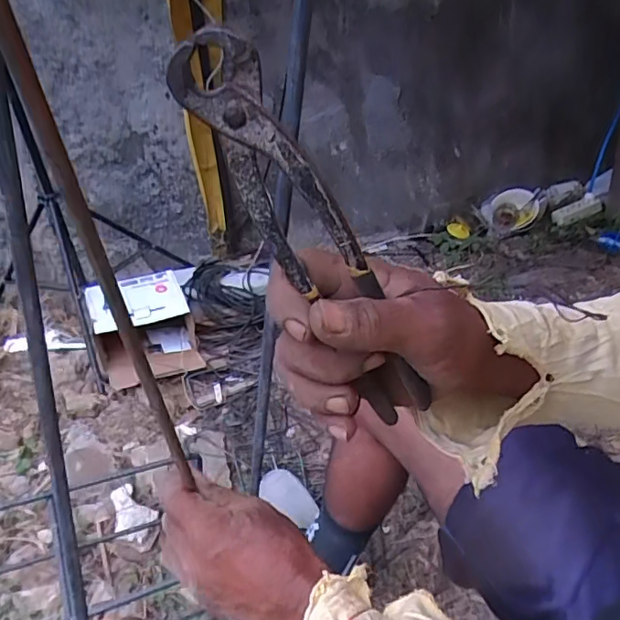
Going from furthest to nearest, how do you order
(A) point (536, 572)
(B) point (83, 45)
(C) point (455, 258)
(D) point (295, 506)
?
(C) point (455, 258) > (B) point (83, 45) > (D) point (295, 506) > (A) point (536, 572)

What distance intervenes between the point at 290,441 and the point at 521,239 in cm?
118.1

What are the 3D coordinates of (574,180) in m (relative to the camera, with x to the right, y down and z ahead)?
(1.001, -0.489, 2.071)

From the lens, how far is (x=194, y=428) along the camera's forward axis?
3.706 ft

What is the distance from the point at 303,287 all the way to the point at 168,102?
1347mm

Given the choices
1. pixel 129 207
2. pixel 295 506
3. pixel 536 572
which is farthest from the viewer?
pixel 129 207

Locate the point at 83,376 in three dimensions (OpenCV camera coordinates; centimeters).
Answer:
(-51.9, 15.2, 125.7)

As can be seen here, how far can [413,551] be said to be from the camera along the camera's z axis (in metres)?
0.89

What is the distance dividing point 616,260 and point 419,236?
0.61 m

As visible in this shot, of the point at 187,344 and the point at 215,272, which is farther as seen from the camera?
the point at 215,272

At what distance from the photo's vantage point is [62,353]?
1312 mm

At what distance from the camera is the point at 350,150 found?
71.49 inches

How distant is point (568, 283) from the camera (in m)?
1.63

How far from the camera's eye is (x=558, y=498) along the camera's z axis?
45.2 cm

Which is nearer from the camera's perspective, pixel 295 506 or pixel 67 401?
pixel 295 506

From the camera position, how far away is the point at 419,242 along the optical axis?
183.6cm

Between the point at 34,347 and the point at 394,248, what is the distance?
63.15 inches

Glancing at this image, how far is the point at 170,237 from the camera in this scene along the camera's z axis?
1.58m

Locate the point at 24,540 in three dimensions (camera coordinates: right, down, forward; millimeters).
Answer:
(-467, 377, 895)

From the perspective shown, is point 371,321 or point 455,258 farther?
point 455,258

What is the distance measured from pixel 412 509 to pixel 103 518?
52.9cm

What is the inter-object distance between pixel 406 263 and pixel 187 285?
0.69 metres

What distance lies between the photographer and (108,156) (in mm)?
1443
